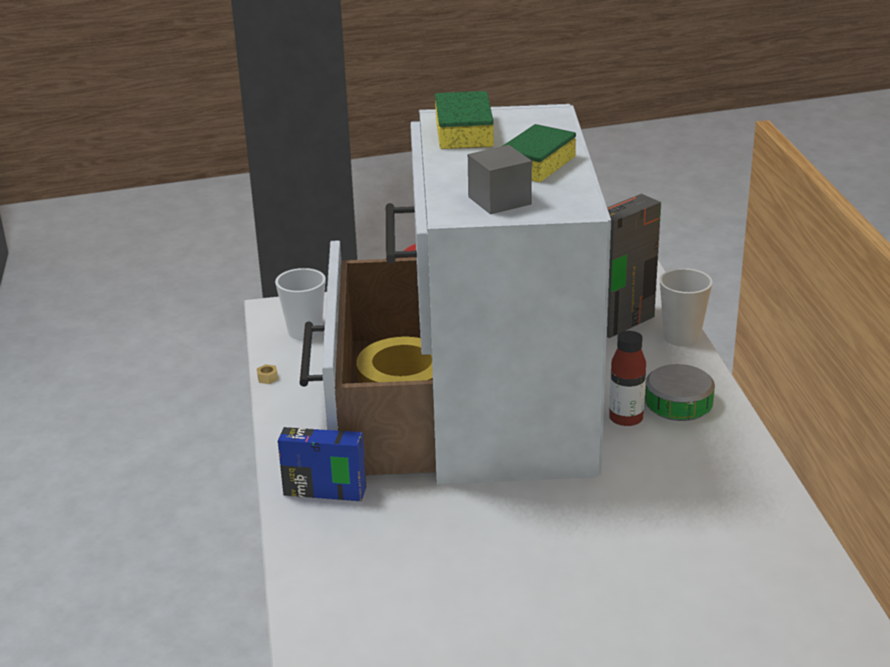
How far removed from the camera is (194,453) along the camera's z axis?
3.17m

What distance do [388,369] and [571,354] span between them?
1.089 ft

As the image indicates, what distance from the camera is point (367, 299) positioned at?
6.031ft

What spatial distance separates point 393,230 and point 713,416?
0.46 metres

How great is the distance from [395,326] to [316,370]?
124 millimetres

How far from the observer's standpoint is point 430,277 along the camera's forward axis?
1467 mm

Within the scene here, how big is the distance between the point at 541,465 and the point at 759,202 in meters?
0.65

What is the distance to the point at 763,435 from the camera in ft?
5.49

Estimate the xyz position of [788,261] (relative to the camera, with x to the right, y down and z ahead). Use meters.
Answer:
(0.479, -0.101, 1.933)

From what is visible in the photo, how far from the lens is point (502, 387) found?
60.67 inches

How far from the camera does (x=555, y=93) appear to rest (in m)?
4.70

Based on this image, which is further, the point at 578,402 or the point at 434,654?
the point at 578,402

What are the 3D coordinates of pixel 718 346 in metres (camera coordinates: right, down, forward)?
(0.695, 0.033, 3.516)

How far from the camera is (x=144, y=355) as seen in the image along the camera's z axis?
3551 millimetres

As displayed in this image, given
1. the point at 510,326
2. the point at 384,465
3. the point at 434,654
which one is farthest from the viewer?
the point at 384,465

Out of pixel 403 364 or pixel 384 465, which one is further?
pixel 403 364

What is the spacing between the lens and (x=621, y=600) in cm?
142.5
